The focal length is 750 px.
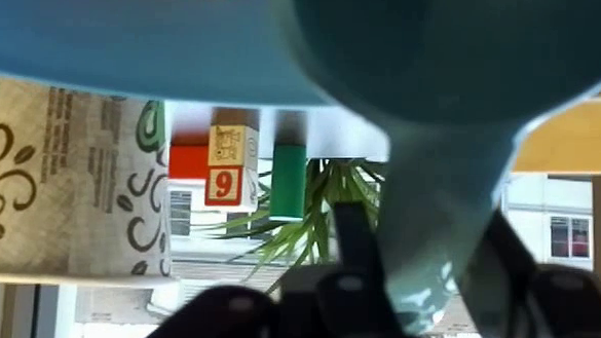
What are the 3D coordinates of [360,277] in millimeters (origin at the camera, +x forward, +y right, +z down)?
(127, 10, 18)

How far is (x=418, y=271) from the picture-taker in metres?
0.152

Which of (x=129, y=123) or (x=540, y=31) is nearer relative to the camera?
(x=540, y=31)

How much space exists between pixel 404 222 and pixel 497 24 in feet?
0.134

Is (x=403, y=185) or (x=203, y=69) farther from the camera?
(x=203, y=69)

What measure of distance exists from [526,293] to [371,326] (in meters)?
0.032

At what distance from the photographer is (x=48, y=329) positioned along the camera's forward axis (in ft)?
5.388

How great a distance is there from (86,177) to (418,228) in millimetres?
155

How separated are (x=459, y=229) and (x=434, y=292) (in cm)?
1.7

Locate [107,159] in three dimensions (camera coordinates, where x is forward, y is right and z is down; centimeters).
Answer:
(27.1, -7.0, -0.3)

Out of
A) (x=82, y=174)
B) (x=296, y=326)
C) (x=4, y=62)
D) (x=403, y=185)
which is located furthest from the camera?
(x=82, y=174)

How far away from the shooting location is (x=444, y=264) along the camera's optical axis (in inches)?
5.96

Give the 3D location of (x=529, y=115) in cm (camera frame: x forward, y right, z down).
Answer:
(13.6, 4.1, -1.0)

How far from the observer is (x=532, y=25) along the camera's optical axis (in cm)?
13.5

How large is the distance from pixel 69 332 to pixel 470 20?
1718mm

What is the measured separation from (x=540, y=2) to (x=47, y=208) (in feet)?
0.611

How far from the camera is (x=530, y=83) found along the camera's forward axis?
0.136 m

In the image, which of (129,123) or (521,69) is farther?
(129,123)

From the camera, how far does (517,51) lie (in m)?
0.136

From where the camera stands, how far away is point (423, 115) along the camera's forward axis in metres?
0.137

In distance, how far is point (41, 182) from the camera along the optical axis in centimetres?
26.2

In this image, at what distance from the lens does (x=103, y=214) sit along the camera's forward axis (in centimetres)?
26.6

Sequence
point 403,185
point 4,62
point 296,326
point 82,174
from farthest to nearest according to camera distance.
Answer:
point 82,174, point 4,62, point 403,185, point 296,326
